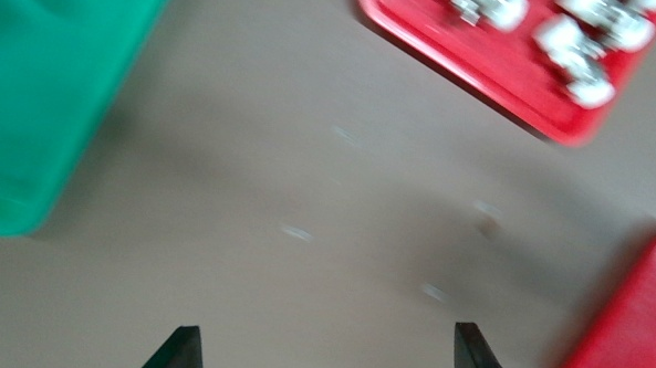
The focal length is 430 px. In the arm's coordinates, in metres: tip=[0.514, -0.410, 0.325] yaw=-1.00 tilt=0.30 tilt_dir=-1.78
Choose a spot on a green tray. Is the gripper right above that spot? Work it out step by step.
Green tray: pixel (74, 24)
Where the gripper would land: (282, 141)
Error right in the image ≈ -0.183 m
Error up in the image ≈ 0.127 m
Image right, in the arm's axes = (cos(yaw), sin(yaw)) = (cos(-1.00), sin(-1.00)) = (0.540, -0.841)
Image up, in the arm's axes = (-sin(yaw), cos(yaw)) = (0.841, 0.540)
Move = error right × image right + error up × image up = -0.183 × (0.540, -0.841) + 0.127 × (0.841, 0.540) = (0.008, 0.222) m
New position = tip + move = (0.514, -0.410) + (0.008, 0.222) = (0.522, -0.188) m
Length of the move = √(0.008² + 0.222²) = 0.222 m
Lined up (within 0.02 m)? 0.222 ≥ 0.02, so no
